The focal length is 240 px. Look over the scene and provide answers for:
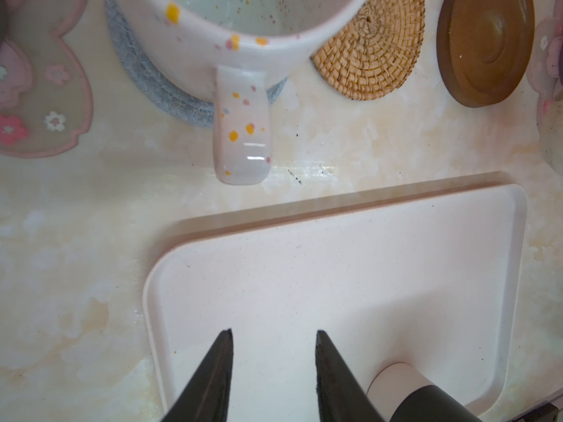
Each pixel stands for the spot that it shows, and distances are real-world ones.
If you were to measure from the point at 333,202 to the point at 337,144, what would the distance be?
43mm

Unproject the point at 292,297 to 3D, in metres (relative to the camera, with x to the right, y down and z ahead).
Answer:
(0.009, 0.066, 0.194)

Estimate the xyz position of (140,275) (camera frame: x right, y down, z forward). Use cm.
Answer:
(-9.4, 4.0, 15.4)

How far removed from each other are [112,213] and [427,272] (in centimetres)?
27.7

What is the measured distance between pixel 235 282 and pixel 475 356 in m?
0.318

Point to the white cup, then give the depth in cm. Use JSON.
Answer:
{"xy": [244, 44], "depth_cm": 6.1}

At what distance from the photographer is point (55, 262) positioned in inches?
5.37

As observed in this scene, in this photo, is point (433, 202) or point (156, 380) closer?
point (156, 380)

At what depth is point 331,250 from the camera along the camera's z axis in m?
0.200

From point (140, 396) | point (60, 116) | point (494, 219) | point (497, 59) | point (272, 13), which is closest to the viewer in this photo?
point (60, 116)

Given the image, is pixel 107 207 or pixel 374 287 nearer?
pixel 107 207

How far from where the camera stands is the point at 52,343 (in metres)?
0.143

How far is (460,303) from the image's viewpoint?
0.887 ft

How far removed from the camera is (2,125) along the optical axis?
0.385ft

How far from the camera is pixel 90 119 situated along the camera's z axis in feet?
0.426

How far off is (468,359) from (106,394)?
1.224 feet

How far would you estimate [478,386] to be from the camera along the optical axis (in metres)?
0.311

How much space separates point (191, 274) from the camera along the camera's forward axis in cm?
16.3
